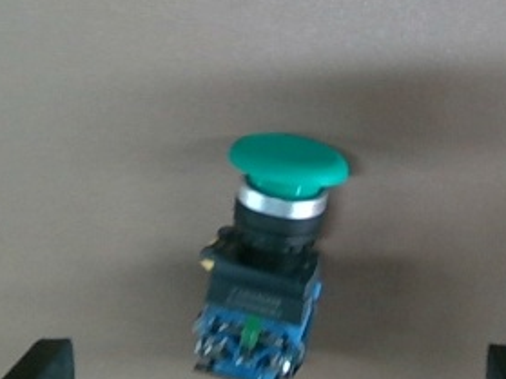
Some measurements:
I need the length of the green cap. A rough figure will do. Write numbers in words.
Four centimetres

